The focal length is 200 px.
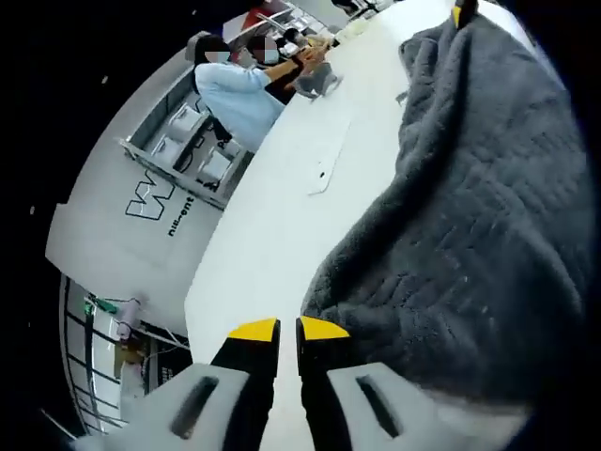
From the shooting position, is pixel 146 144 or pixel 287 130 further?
pixel 146 144

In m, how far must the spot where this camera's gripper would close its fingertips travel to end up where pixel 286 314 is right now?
0.109

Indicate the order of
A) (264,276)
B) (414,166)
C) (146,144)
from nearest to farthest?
(414,166) < (264,276) < (146,144)

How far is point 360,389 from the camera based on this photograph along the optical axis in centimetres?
4.6

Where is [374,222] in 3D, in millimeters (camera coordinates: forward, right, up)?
(143, 61, 4)

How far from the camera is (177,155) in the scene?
153.5 centimetres

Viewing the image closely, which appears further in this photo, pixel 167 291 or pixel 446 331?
pixel 167 291

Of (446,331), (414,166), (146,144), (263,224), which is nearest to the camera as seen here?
(446,331)

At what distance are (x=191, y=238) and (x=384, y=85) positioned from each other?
2.334 meters

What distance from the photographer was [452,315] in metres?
0.082

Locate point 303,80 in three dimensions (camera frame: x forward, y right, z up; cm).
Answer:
(51.0, 2.8, 47.5)

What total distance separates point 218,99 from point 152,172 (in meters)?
1.595

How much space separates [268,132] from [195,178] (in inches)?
59.63

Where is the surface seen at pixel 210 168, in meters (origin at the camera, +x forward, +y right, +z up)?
(1.863, -0.875, 0.611)

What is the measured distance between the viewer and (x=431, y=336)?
0.086 meters

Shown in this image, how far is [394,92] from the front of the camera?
0.779ft

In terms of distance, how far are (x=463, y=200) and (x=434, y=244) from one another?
4.1 cm

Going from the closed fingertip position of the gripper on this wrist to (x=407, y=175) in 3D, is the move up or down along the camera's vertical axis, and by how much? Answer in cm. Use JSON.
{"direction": "up", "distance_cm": 9.2}

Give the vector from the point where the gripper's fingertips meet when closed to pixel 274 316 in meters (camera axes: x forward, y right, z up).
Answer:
(0.111, -0.024, -0.063)

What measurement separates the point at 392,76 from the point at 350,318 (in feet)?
1.335

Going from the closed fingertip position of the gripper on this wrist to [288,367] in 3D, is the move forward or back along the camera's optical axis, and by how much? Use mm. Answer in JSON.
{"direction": "forward", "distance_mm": 50}

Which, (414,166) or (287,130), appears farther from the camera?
(287,130)

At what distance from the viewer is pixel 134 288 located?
5.078ft

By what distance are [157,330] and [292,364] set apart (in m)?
2.231

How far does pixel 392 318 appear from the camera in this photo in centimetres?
11.4

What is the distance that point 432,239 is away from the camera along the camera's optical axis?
0.115 meters

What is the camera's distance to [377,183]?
0.200 metres
